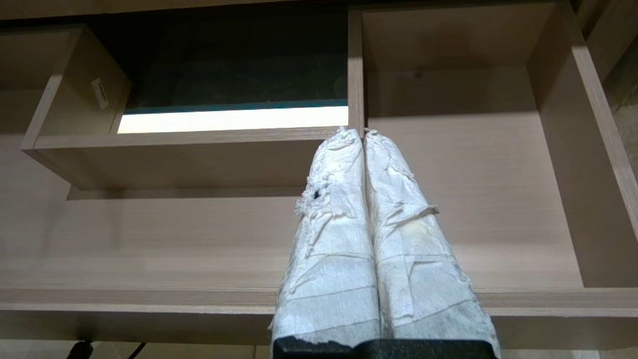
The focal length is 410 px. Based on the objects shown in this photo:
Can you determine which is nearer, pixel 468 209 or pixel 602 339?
pixel 602 339

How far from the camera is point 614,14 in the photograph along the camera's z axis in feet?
1.50

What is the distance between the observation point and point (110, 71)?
2.032ft

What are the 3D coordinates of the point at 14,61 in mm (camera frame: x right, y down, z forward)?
(-455, -176, 609)

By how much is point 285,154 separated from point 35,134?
298 millimetres

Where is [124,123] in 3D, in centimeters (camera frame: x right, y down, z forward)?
(-31.0, -9.0, 65.4)

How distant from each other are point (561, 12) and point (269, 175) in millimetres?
405

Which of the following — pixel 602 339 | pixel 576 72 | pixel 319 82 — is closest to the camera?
pixel 602 339

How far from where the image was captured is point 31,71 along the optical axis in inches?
24.75

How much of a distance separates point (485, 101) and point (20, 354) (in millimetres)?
880

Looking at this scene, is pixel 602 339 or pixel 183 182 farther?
pixel 183 182

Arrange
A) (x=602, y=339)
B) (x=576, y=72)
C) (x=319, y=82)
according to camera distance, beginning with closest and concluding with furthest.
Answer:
(x=602, y=339) → (x=576, y=72) → (x=319, y=82)

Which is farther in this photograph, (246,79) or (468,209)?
(246,79)

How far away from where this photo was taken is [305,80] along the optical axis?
658 millimetres

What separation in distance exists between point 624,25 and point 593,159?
18.8 centimetres

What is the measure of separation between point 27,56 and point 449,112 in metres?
0.61

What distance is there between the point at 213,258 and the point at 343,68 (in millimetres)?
357

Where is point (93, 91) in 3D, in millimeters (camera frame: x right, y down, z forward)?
(-322, -126, 582)

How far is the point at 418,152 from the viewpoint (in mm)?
541

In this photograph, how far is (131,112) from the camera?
66.5cm

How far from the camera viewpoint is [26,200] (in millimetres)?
576

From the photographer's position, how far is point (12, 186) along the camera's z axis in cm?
59.0

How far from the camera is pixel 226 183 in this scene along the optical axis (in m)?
0.54
